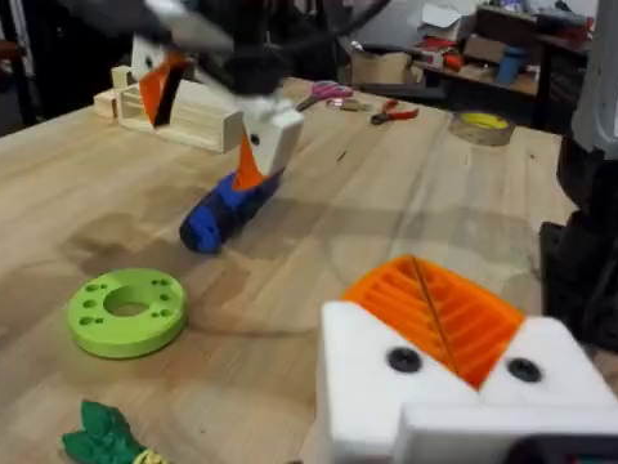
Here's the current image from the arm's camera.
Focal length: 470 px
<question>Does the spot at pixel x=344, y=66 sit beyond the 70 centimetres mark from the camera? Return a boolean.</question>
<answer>True</answer>
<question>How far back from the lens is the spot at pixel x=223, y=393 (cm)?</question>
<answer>32.9</answer>
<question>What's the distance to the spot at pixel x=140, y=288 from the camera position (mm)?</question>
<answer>383</answer>
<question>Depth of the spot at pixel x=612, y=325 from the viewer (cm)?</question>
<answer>41.3</answer>
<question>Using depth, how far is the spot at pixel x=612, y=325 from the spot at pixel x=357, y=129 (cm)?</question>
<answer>49.6</answer>
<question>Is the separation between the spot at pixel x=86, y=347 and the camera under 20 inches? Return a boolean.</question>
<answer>True</answer>
